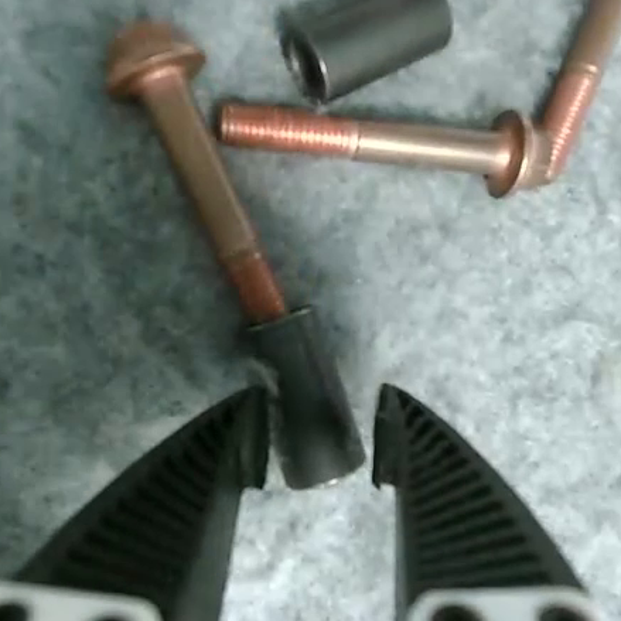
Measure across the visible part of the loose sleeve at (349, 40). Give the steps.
Physical size ≈ 3.6 cm
Endpoints: (285, 63), (448, 6)
Apparent size = sqrt((448 - 285)^2 + (63 - 6)^2) = 173 px
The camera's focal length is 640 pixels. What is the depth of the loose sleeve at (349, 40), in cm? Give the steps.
Depth = focal length * physical size / apparent size = 640 * 3.6 / 173 = 13.3 cm
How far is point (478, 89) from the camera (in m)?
0.15
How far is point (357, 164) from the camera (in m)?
0.14
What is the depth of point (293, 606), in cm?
13.2
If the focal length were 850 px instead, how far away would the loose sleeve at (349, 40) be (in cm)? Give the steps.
Depth = focal length * physical size / apparent size = 850 * 3.6 / 173 = 17.7 cm
